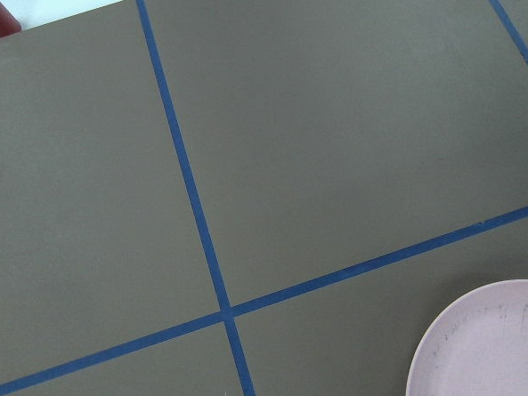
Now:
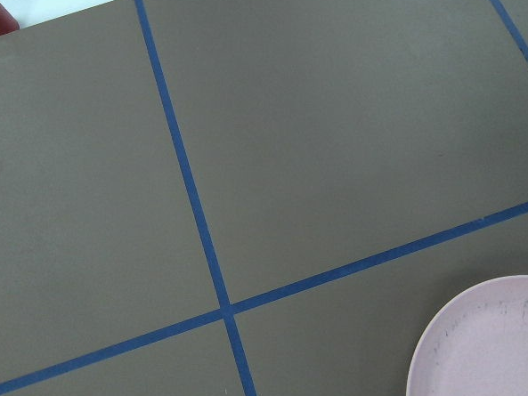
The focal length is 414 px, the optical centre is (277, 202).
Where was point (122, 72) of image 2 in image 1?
[124, 74]
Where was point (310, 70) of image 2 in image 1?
[311, 73]
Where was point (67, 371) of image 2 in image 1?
[67, 372]
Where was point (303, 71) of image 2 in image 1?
[304, 74]
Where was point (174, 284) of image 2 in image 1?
[174, 286]
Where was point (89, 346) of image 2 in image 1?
[89, 348]
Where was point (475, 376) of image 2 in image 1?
[474, 380]
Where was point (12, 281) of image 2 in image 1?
[13, 282]
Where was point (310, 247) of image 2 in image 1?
[310, 250]
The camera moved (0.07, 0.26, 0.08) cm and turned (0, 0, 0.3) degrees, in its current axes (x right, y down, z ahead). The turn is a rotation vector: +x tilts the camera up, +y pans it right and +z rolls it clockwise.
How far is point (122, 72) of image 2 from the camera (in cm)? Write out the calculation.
In image 1: (124, 74)
Lens distortion: small
With the camera's turn undone = (124, 74) rotated by (0, 0, -0.3) degrees = (123, 75)
Shift in y = 75 - 72 = 3 px, too small to triangulate
Estimated depth: about 47.9 cm
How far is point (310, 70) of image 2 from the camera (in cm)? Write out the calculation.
In image 1: (311, 73)
Lens distortion: small
With the camera's turn undone = (311, 73) rotated by (0, 0, -0.3) degrees = (310, 73)
Shift in y = 73 - 70 = 3 px, too small to triangulate
Estimated depth: about 46.8 cm
